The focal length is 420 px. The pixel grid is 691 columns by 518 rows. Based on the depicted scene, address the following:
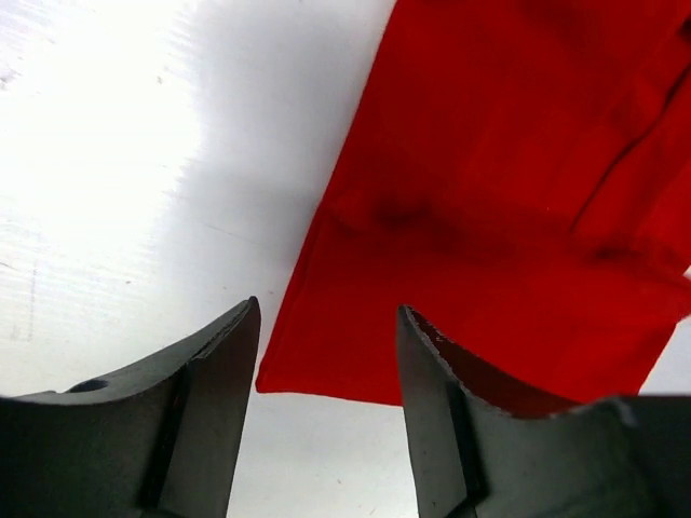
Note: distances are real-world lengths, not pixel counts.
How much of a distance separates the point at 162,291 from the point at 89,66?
0.096m

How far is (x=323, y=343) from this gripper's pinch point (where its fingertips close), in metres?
0.080

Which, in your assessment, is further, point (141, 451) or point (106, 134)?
point (106, 134)

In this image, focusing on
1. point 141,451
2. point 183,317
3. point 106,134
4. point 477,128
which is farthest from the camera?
point 183,317

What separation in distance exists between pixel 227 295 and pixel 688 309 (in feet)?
0.904

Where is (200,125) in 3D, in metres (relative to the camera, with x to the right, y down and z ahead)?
(-0.056, -0.053, 0.164)

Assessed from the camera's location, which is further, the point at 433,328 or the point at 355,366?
the point at 355,366

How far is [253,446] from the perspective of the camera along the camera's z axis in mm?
261

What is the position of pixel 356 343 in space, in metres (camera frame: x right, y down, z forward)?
(0.007, 0.044, 0.230)

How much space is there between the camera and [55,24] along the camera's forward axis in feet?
0.457

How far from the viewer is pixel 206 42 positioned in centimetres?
15.1

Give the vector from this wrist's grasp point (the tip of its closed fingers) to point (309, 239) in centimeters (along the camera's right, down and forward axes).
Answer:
(-1.0, -2.8, 4.8)

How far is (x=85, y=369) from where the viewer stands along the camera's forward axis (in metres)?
0.208

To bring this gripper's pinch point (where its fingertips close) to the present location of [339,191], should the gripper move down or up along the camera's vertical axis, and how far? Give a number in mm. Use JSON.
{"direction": "up", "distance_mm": 49}

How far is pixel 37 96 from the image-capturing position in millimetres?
148

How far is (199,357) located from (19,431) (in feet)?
0.156

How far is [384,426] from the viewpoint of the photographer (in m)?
0.278

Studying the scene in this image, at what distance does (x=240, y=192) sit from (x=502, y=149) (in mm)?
116

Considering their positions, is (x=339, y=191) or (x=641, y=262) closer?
(x=339, y=191)

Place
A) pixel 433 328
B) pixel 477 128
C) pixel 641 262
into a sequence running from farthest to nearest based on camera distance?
pixel 641 262
pixel 477 128
pixel 433 328

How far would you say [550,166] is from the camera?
193mm

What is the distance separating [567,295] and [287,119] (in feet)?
0.584

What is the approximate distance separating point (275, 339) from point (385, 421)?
0.105 m

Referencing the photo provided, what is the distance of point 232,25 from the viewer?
0.150 meters

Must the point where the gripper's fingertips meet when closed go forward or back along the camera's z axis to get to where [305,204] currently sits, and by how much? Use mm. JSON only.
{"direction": "forward", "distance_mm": 40}

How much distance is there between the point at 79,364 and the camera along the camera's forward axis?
0.205m

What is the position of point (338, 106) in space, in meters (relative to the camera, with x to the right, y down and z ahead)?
(-0.002, -0.063, 0.171)
